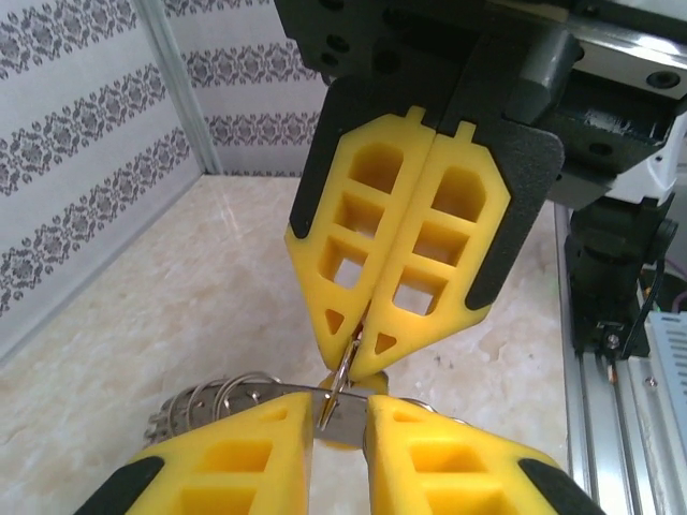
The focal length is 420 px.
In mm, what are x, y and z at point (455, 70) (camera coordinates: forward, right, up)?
(91, 26, 42)

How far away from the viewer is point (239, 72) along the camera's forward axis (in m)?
0.830

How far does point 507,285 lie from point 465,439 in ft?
1.680

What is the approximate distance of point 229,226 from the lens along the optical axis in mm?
764

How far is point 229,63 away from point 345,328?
0.857 m

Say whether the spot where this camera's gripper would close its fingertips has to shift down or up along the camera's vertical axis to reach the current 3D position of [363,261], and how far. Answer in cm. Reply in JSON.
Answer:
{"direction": "up", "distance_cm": 3.4}

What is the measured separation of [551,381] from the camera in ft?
1.423

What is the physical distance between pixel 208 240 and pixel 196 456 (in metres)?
0.703

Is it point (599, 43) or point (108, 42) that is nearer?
point (599, 43)

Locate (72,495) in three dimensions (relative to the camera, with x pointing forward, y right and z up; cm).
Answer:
(42.3, -26.8, -23.7)

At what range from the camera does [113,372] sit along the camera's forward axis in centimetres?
54.0

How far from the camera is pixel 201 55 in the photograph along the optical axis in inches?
32.77

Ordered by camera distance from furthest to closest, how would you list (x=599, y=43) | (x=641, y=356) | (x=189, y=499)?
(x=641, y=356) > (x=599, y=43) > (x=189, y=499)

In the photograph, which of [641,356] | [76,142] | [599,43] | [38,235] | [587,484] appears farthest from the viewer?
[76,142]

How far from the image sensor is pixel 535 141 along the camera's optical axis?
8.7 centimetres

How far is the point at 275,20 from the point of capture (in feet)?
2.435

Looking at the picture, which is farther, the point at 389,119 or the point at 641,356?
the point at 641,356

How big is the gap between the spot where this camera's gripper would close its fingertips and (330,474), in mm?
348

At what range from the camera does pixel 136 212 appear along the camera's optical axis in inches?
32.76

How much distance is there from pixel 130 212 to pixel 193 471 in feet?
2.804

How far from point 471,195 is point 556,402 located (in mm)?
401

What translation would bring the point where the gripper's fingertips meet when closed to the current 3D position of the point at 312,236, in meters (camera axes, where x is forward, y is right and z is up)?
(0.008, -0.006, 0.040)

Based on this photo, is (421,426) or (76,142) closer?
(421,426)

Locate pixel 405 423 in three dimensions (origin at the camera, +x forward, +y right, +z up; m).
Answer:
(0.076, 0.012, -0.029)

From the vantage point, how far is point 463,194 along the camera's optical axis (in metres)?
0.098

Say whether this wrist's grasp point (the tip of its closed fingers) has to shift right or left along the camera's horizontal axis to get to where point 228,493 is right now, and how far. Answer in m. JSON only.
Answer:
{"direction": "left", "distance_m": 0.016}
